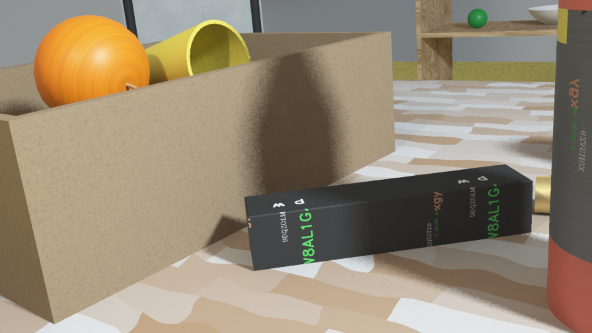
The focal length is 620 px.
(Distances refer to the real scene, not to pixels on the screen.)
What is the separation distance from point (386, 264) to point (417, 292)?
0.04 m

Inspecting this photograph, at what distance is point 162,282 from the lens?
39.5 cm

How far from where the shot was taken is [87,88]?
0.42 meters

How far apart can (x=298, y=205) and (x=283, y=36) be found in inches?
12.48

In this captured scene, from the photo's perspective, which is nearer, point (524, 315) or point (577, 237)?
point (577, 237)

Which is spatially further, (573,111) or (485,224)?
(485,224)

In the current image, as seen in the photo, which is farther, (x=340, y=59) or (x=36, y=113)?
(x=340, y=59)

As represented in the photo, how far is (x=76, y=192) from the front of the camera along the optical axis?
1.170ft

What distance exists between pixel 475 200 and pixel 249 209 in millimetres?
148

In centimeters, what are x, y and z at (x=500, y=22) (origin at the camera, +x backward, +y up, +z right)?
(-178.6, 41.4, 58.9)

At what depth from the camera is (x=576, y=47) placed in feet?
0.90

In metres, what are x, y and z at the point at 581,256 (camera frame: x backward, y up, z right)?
(-0.294, -0.042, 0.135)

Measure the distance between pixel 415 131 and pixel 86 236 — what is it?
43.0 centimetres

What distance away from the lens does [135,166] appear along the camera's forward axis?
38.6 cm

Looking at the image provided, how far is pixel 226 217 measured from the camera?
0.45 metres

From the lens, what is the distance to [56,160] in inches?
13.55

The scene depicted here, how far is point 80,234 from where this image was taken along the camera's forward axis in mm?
362
